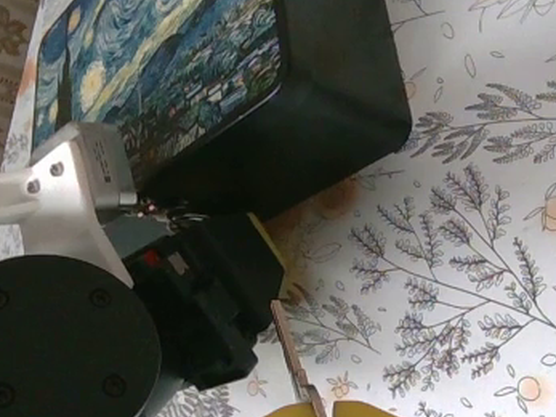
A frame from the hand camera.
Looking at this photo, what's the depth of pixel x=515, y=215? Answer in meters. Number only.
0.249
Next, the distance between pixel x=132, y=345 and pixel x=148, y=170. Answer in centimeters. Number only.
14.2
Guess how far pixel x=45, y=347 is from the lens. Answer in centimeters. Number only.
16.2
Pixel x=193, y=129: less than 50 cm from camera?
yes
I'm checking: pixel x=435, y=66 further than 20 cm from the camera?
yes
